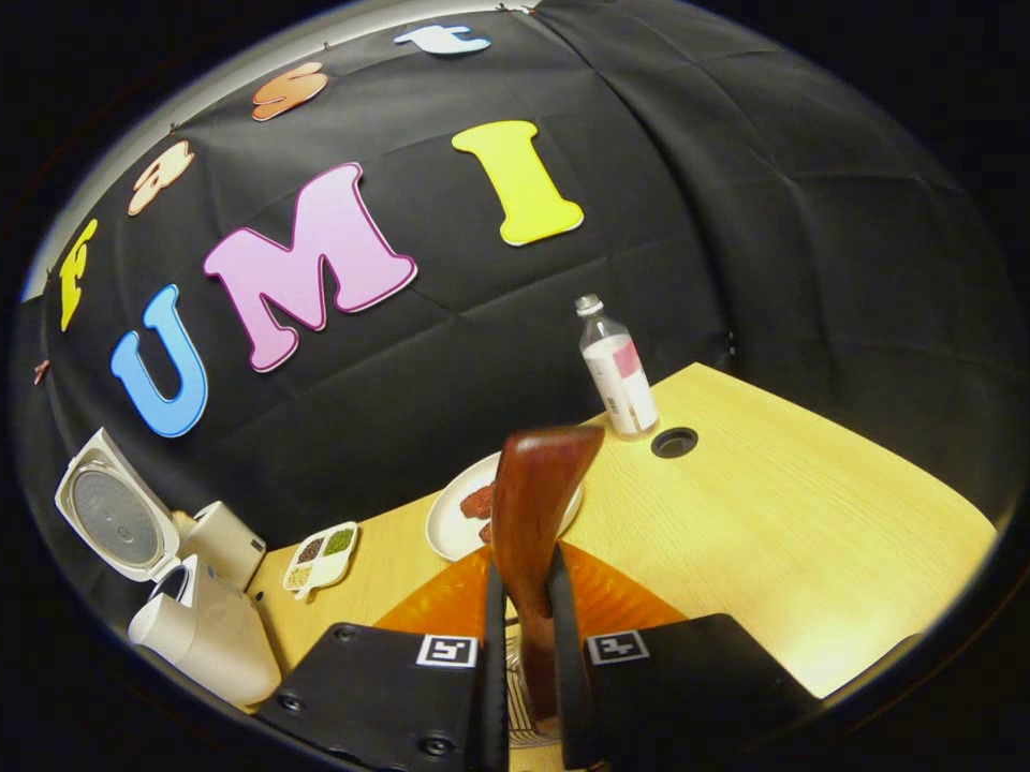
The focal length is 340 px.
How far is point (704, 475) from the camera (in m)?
0.295
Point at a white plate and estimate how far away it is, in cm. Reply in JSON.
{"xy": [454, 520], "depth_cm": 40.5}
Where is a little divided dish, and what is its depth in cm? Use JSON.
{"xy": [320, 555], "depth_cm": 42.7}
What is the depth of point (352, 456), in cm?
57.5
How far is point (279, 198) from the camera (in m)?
0.408
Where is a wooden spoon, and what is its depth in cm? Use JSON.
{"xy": [534, 515], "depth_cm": 9.7}
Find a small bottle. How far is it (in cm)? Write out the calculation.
Position in the image: (618, 370)
Opposite edges: (591, 376), (639, 355)
Apparent span = √((639 - 591)² + (376 - 355)²) = 52 px
Physical span ≈ 5.8 cm
Distance = focal length · physical span / apparent span = 340 · 5.8 / 52 = 37.9 cm
